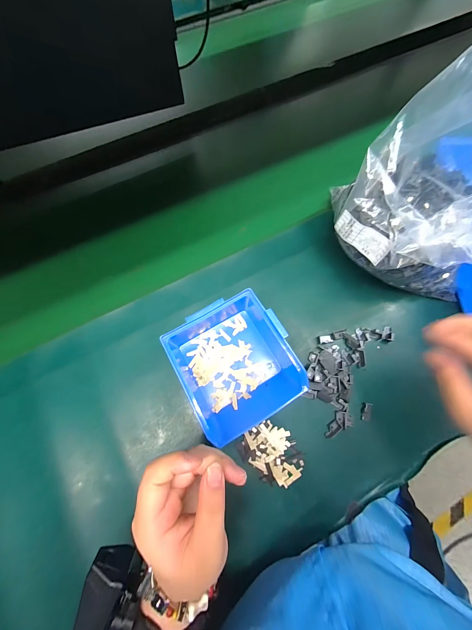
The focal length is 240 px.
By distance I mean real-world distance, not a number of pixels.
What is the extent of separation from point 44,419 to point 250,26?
0.979 meters

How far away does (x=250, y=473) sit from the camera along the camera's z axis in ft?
0.952

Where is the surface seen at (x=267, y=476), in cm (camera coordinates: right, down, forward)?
(3.7, 18.8, 28.8)

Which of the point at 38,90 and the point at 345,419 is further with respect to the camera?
the point at 38,90

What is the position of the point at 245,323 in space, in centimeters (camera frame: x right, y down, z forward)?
(1.3, 1.1, 33.4)

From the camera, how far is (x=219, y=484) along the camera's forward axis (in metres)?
0.179

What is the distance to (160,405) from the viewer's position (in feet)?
1.018

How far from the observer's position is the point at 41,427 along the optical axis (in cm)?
29.9

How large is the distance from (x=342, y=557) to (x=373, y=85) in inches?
29.68

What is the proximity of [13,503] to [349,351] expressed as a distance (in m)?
0.444

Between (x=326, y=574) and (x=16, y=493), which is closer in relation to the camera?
(x=326, y=574)

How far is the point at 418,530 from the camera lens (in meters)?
0.309

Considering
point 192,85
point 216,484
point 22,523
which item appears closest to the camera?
point 216,484

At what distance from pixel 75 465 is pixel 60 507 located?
43 millimetres

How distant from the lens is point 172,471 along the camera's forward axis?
0.172 metres

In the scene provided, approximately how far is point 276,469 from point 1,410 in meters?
0.347

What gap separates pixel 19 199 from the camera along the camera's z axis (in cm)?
39.5

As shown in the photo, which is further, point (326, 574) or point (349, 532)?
point (349, 532)

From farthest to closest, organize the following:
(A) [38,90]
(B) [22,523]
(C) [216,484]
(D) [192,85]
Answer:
(D) [192,85], (A) [38,90], (B) [22,523], (C) [216,484]

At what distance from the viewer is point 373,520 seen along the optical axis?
300mm

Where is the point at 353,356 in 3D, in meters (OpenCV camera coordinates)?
(0.158, 0.054, 0.324)

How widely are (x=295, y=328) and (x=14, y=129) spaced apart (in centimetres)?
51.9

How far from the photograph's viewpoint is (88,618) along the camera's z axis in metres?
0.189
